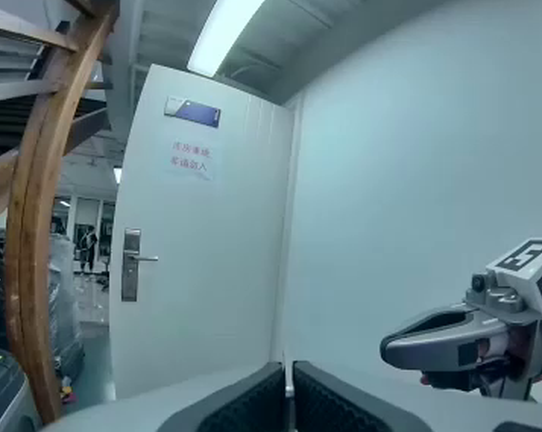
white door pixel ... x=202, y=261
